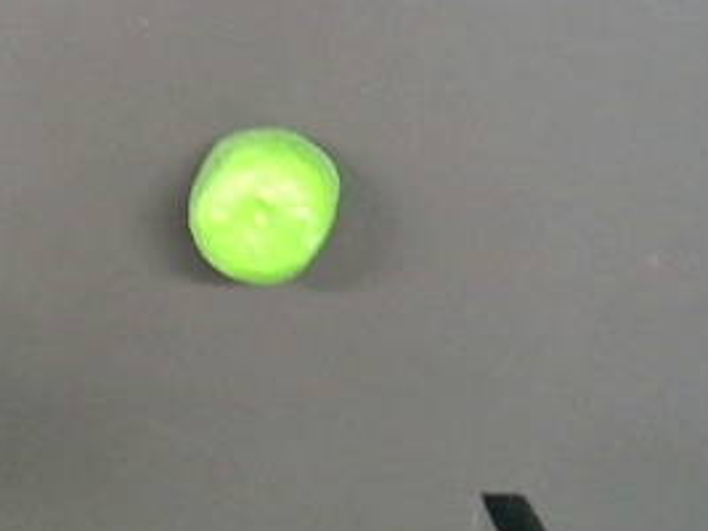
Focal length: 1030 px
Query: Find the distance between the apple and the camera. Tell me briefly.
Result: The depth of the apple is 46 cm.
